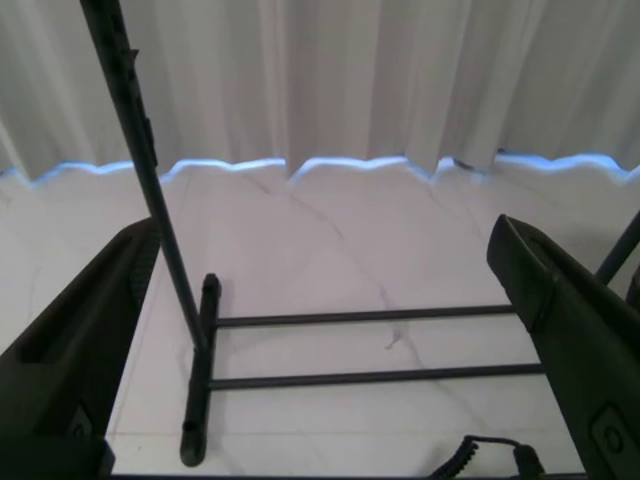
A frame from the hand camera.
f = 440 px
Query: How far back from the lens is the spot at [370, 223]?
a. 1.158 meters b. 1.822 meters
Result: a
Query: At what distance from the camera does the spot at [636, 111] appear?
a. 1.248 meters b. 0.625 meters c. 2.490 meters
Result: a
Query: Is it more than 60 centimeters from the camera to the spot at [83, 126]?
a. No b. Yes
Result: b
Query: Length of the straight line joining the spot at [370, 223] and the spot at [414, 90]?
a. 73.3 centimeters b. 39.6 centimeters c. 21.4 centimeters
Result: b
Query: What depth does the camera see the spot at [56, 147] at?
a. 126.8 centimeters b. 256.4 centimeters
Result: a
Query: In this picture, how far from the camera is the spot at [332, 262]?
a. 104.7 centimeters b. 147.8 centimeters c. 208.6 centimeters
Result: a
